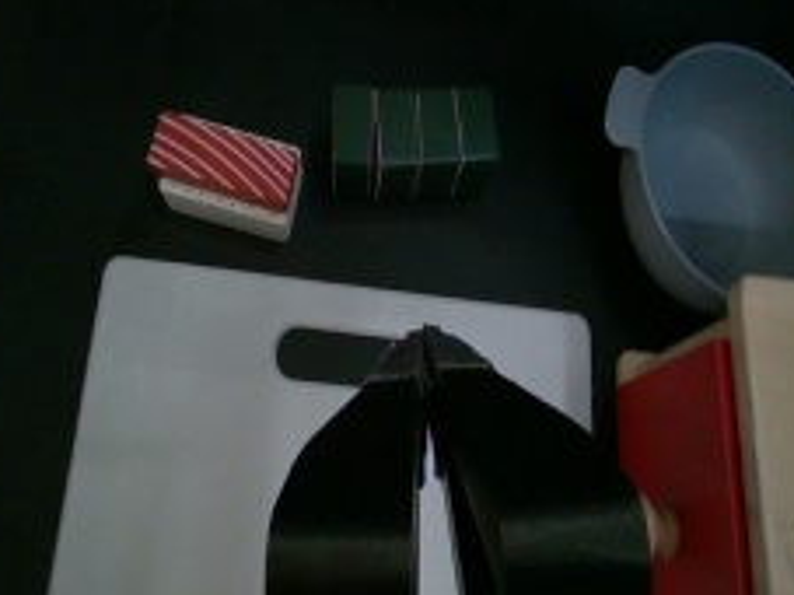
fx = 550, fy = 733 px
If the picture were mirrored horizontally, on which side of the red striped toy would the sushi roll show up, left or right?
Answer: left
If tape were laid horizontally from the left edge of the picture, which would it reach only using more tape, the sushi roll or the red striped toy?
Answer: the sushi roll
